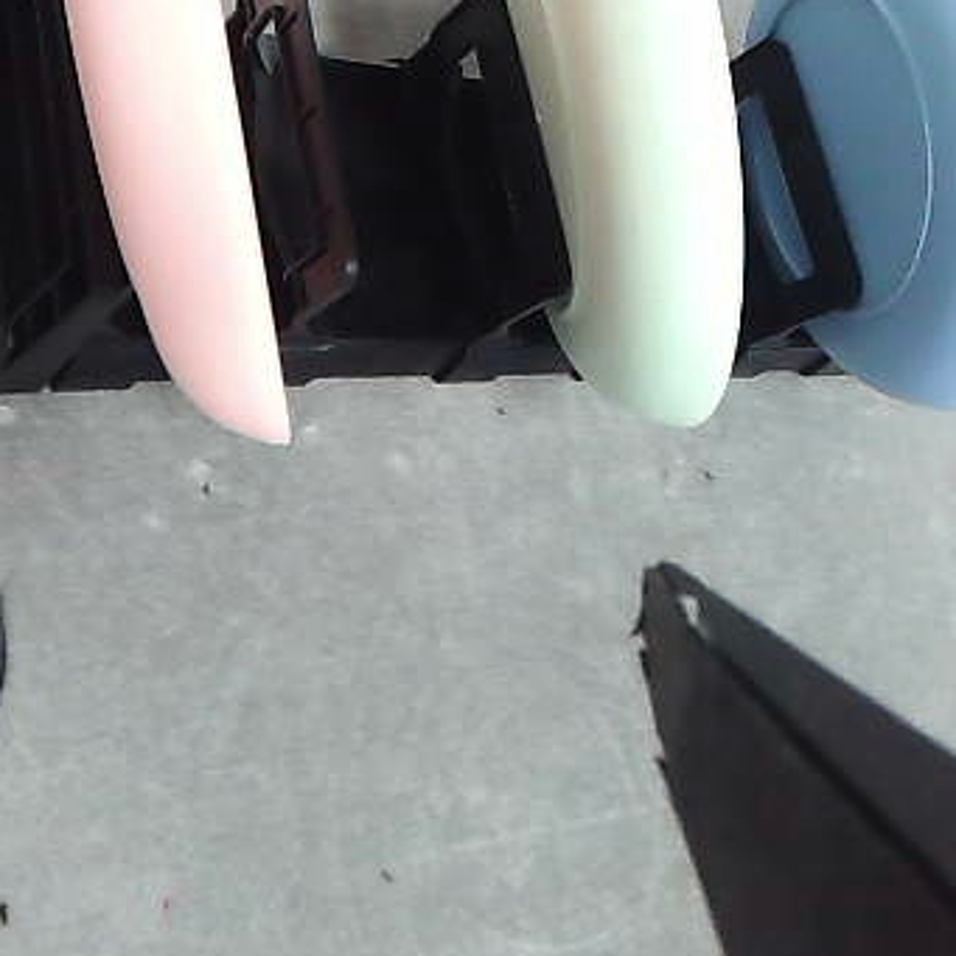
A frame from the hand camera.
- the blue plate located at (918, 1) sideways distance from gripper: 18.4 centimetres right
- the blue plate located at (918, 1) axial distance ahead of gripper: 30.3 centimetres
